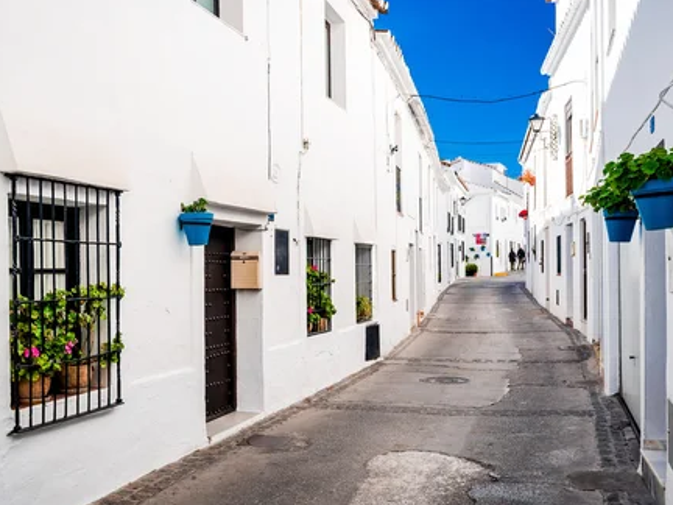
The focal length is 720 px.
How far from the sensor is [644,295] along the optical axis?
19.3 feet

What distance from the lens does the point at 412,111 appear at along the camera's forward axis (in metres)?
19.5

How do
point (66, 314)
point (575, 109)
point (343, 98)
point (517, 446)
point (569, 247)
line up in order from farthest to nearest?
point (569, 247) → point (575, 109) → point (343, 98) → point (517, 446) → point (66, 314)

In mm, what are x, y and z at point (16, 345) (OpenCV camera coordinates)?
(-2161, 630, 4978)

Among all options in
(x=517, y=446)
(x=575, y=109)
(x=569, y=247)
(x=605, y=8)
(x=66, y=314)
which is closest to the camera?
(x=66, y=314)

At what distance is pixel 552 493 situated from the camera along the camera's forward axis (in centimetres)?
567

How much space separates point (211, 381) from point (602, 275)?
20.0 feet

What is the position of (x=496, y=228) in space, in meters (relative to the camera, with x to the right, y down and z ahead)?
(12.10, -1.83, 54.00)

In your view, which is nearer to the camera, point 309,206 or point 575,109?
point 309,206

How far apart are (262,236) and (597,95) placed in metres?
5.47

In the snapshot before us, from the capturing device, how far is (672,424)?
4.64 meters

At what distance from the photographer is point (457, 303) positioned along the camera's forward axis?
27000mm

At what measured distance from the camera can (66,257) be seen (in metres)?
5.86

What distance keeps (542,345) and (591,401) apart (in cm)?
579

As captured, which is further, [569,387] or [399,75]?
[399,75]

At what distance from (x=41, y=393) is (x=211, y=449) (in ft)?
7.79

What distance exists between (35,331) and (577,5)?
1101 cm

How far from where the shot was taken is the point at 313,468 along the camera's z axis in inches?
258

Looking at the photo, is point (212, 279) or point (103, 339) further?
point (212, 279)

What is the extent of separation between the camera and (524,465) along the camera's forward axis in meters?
6.50

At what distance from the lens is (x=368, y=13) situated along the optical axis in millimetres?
13343

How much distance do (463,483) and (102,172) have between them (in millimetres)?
3900

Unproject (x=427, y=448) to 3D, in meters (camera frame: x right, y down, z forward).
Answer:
(0.92, 1.98, 7.18)
